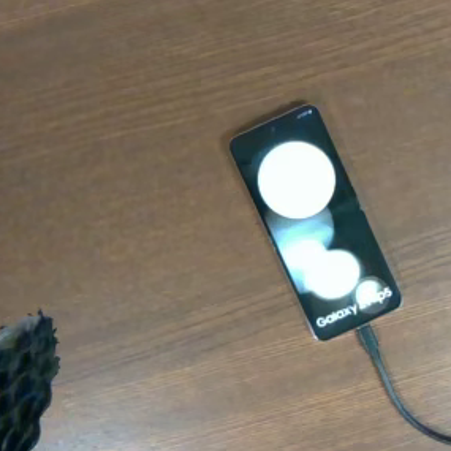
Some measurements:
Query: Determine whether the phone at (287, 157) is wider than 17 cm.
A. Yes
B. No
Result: B
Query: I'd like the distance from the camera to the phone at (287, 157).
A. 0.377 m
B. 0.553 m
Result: A
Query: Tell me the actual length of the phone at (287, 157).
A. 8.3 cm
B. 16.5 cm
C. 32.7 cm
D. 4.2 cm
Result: B
